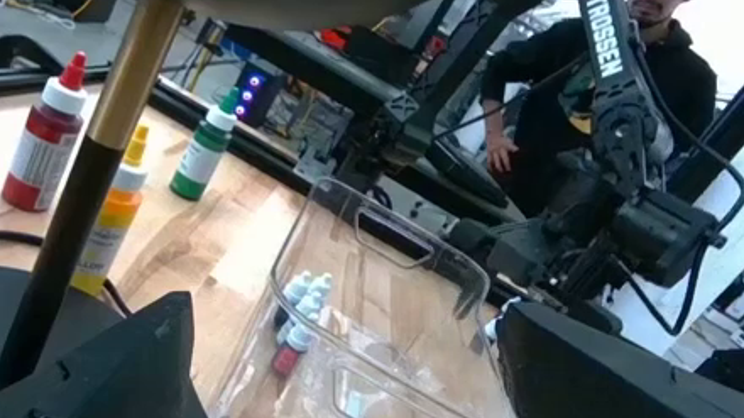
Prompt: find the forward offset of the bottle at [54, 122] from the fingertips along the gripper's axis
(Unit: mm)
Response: About 296mm.

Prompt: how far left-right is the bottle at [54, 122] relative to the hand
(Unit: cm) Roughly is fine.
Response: Left by 19cm.

